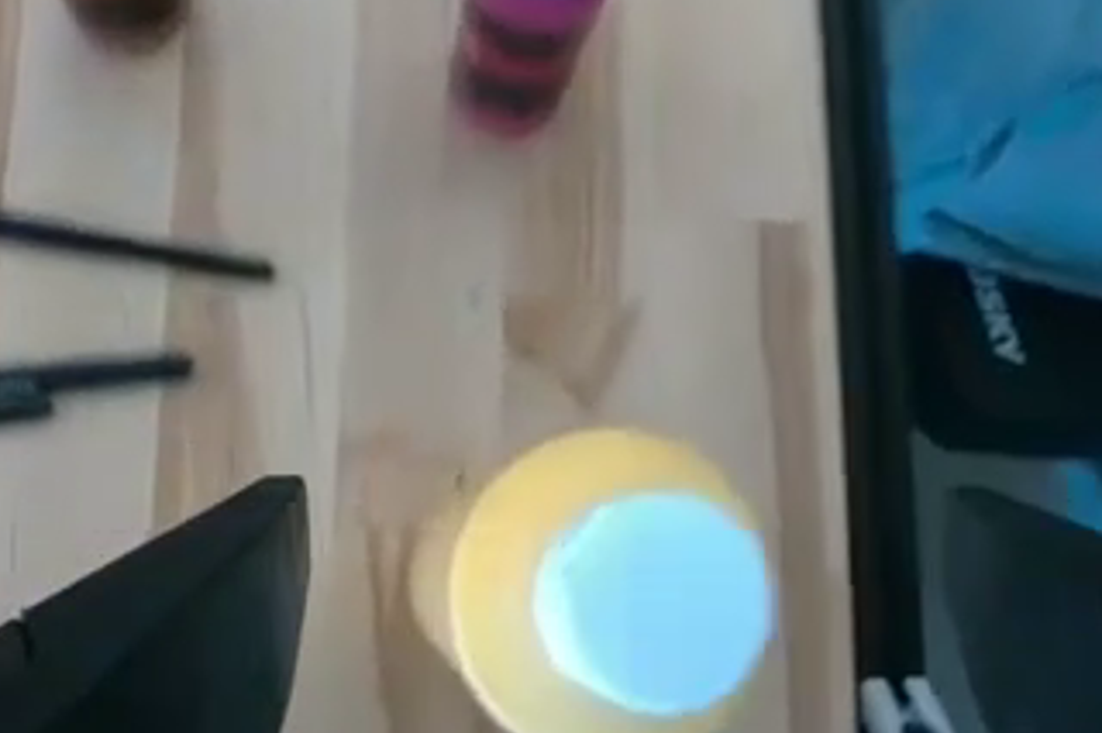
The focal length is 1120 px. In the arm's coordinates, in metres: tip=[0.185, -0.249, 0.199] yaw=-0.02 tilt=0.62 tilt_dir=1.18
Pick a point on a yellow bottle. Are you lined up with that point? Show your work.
Yellow bottle: pixel (600, 607)
Spot straight below the gripper: (566, 538)
Offset right in the picture ~ 0.004 m
Offset up in the picture ~ -0.008 m
Picture right, in the arm's axes = (cos(yaw), sin(yaw)) = (cos(-0.02), sin(-0.02)) = (1.000, -0.020)
Picture up, in the arm's axes = (-sin(yaw), cos(yaw)) = (0.020, 1.000)
Move = offset right * picture right + offset up * picture up = 0.004 * (1.000, -0.020) + (-0.008) * (0.020, 1.000) = (0.004, -0.008) m
Target = tip + move = (0.185, -0.249) + (0.004, -0.008) = (0.189, -0.257) m
Distance to move = sqrt(0.004**2 + (-0.008)**2) = 0.009 m
Lined up (within 0.02 m)? 0.009 < 0.02, so yes
